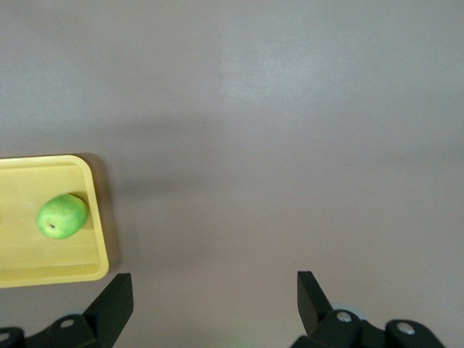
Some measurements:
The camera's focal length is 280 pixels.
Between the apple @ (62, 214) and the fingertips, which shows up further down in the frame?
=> the fingertips
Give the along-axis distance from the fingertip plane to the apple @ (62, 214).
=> 13.0 inches
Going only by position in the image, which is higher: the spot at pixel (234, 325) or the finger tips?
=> the finger tips
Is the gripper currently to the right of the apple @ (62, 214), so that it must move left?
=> yes
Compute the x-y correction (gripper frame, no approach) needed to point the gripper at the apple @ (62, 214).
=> left: 11.4 inches and down: 1.9 inches
